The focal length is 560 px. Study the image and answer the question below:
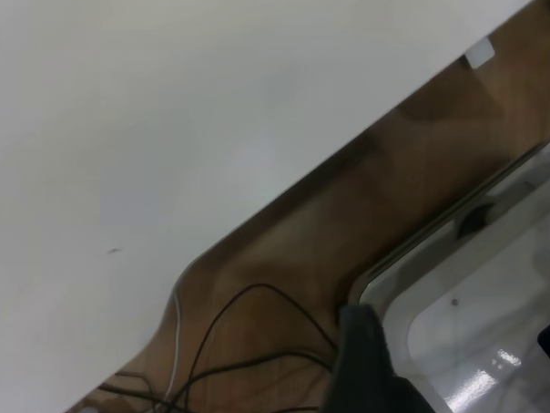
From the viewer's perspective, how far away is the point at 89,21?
1.277ft

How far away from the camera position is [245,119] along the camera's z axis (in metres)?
0.379

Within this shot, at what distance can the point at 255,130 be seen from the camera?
1.239ft

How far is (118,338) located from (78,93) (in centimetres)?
16.8

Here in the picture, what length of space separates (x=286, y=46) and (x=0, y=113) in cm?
20.0

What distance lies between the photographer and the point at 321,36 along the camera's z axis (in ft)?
1.273

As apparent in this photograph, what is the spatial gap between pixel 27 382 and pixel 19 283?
66 millimetres

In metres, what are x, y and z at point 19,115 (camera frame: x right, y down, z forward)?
(-0.174, -0.062, 0.388)

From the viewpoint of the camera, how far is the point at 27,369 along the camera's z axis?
14.75 inches

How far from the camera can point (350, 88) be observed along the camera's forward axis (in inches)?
15.11

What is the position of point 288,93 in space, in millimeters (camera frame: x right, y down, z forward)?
(9, -77, 381)

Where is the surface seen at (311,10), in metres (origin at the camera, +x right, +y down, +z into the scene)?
(0.026, -0.135, 0.390)

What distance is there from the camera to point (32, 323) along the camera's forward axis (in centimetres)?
37.6

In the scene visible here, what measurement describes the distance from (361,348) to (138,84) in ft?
1.051

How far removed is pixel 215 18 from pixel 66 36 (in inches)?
4.05

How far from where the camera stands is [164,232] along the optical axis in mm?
379

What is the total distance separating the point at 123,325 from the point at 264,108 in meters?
0.174

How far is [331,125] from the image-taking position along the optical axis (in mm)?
376
